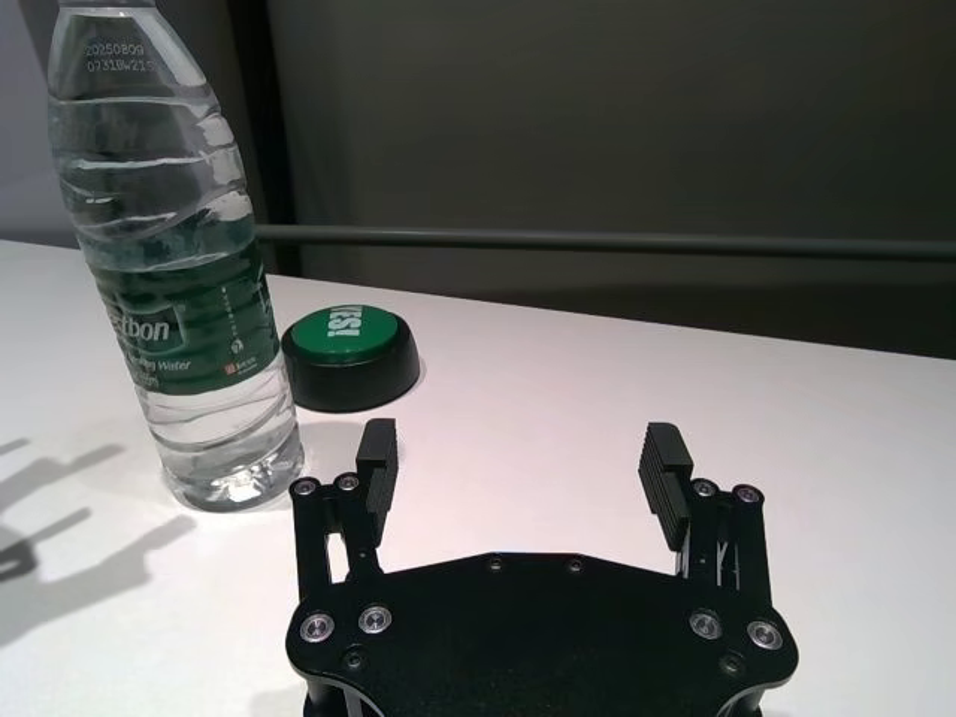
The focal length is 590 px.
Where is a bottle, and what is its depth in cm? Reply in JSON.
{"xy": [147, 163], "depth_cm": 18.9}
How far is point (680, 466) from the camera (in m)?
0.152
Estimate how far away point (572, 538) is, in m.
0.253
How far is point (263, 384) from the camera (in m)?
0.247
